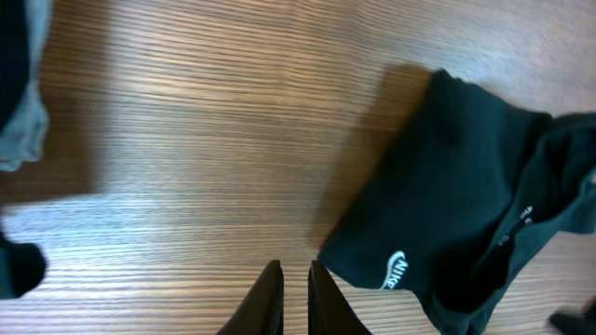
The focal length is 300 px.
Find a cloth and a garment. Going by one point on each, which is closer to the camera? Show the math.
Cloth: pixel (23, 114), depth ≈ 13.9 cm
Garment: pixel (479, 186), depth ≈ 20.8 cm
Compare the depths: 13.9 < 20.8
Closer: cloth
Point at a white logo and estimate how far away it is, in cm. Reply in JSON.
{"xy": [396, 264], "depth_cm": 22.9}
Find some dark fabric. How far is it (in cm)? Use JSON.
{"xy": [17, 52], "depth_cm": 11.7}
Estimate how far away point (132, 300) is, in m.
0.224
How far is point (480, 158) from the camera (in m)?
0.202
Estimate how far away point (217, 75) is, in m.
0.176
